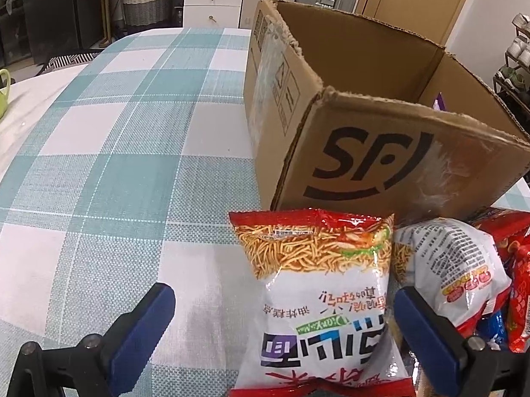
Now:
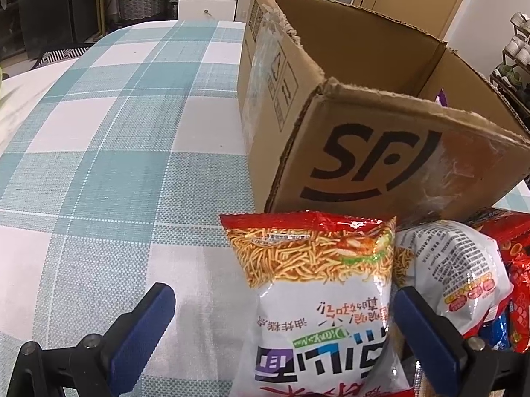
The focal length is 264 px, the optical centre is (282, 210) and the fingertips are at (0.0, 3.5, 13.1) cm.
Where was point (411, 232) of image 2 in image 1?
[410, 229]
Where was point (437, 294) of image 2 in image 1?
[435, 288]
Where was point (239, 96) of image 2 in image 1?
[245, 102]
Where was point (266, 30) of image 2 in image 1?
[271, 39]
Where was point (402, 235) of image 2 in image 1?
[401, 232]
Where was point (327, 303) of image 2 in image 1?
[328, 292]
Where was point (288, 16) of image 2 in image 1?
[291, 27]
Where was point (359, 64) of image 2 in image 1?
[360, 71]
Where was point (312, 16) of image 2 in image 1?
[314, 26]
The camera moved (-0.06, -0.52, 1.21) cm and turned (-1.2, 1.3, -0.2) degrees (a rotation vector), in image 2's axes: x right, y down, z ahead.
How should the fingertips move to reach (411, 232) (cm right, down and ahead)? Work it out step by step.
Match in image 1: (410, 229)
Lens distortion: too large to triangulate
Depth: about 16.4 cm
Right of the camera: about 8.8 cm
Down from the camera: about 1.5 cm
Offset = (right, down, depth) - fingertips = (8.8, 1.5, 16.4) - (0.0, 3.5, 13.1) = (8.8, -2.0, 3.3) cm
Would the fingertips close on that exact spot? no
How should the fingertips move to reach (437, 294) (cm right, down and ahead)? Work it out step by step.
Match in image 1: (435, 288)
Lens distortion: too large to triangulate
Depth: about 13.7 cm
Right of the camera: about 9.6 cm
Down from the camera: about 5.3 cm
Offset = (right, down, depth) - fingertips = (9.6, 5.3, 13.7) - (0.0, 3.5, 13.1) = (9.6, 1.8, 0.6) cm
Would the fingertips close on that exact spot? no
